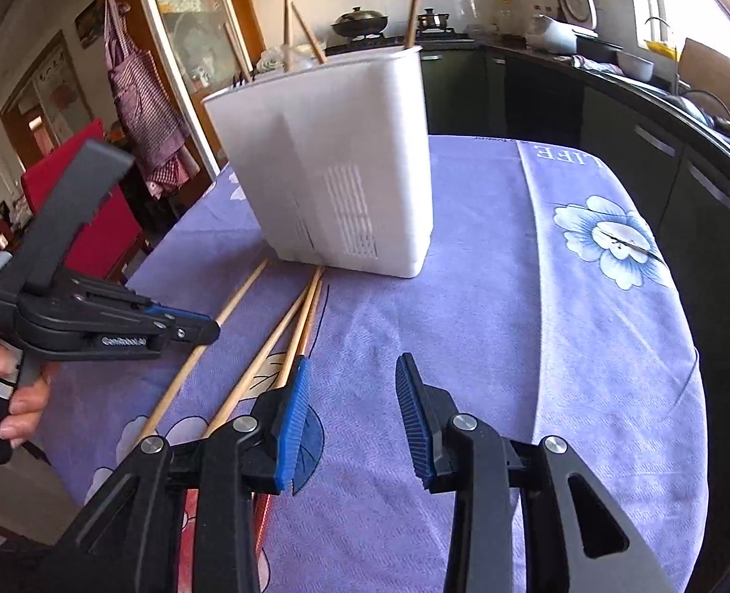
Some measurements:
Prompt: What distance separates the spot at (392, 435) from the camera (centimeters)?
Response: Estimated at 16.0 cm.

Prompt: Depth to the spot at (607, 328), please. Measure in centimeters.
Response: Its depth is about 17.0 cm.

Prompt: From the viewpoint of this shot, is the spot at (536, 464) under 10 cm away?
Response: yep

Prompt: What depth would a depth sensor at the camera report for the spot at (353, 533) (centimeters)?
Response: About 12.5 cm.

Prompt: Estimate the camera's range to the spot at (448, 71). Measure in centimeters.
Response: About 124.4 cm from the camera.

